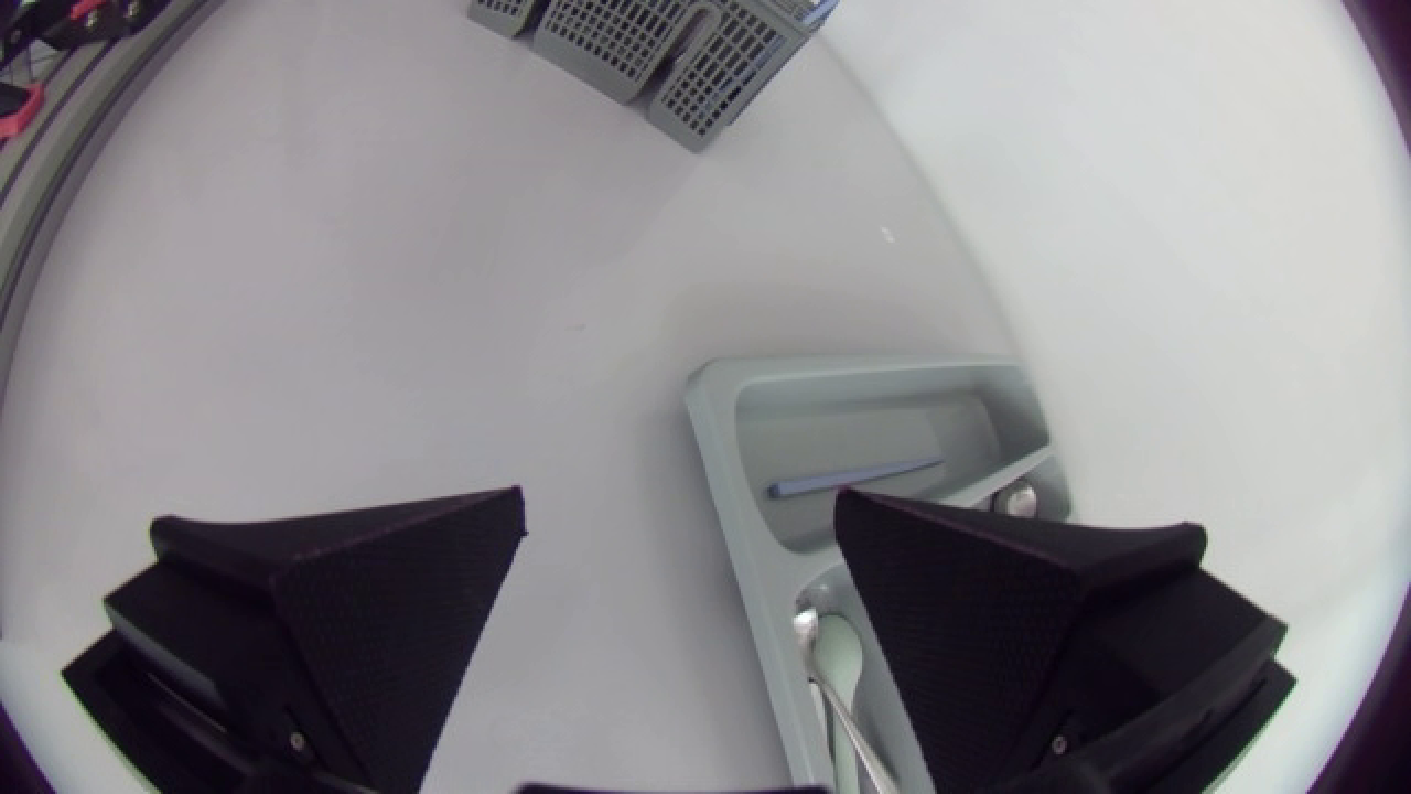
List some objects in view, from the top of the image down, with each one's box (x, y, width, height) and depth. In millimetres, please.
1. gray cutlery basket: [470, 0, 368, 150], 282 mm
2. gray cutlery tray: [686, 355, 385, 439], 236 mm
3. metal spoon: [992, 479, 46, 39], 340 mm
4. metal spoon: [794, 607, 106, 187], 189 mm
5. light green spoon: [814, 615, 48, 179], 192 mm

